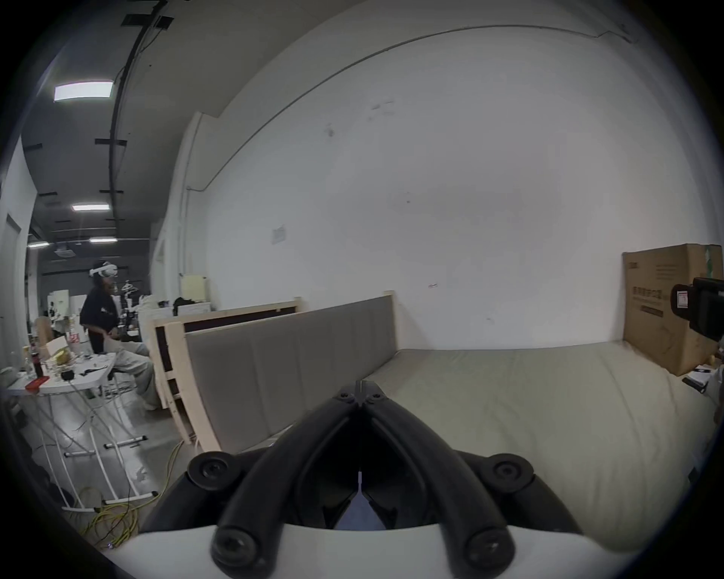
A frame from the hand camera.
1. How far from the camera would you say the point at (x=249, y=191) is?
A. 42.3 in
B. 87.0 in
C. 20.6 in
B. 87.0 in
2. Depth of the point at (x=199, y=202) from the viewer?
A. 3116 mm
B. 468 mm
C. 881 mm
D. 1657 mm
A. 3116 mm
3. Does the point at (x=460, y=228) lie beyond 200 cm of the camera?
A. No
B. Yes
A. No
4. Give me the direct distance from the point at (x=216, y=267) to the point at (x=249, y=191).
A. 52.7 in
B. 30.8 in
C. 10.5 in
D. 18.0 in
A. 52.7 in
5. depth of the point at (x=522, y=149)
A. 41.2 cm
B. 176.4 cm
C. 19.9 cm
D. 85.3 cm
D. 85.3 cm
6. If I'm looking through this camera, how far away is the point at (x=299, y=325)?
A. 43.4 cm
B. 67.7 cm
B. 67.7 cm
